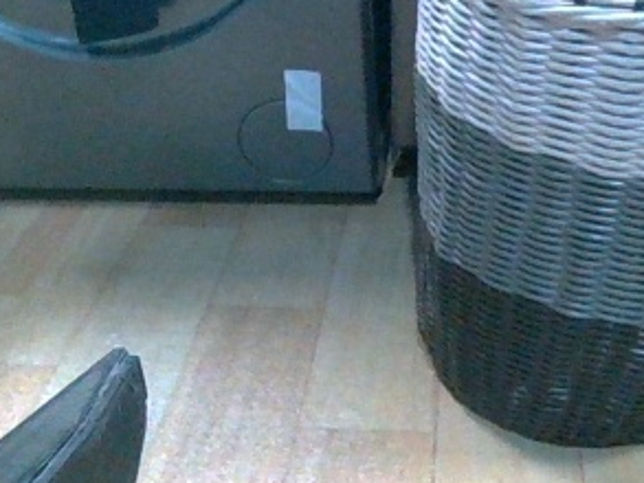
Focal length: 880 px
Check whether the point at column 464, row 383 lies at a greater depth than the point at column 291, row 95. Reply YES or NO. NO
Check whether the point at column 612, row 229 lies at a greater depth than the point at column 264, row 372. Reply YES or NO. NO
Check whether the point at column 627, row 299 lies at a greater depth than the point at column 311, row 282. Reply YES or NO. NO
From the viewpoint of this shot, is the point at column 308, row 163 under 200 centimeters away? Reply YES or NO. YES
Using depth, how far is the point at column 627, row 299 from the point at column 464, row 383? Use a full sentence. The point at column 464, row 383 lies at a distance from the point at column 627, row 299 of about 20.0 centimeters.
Kindly provide the distance between the point at column 291, row 95 and the point at column 311, row 282. Use a full sentence. The distance from the point at column 291, row 95 to the point at column 311, row 282 is 20.6 centimeters.
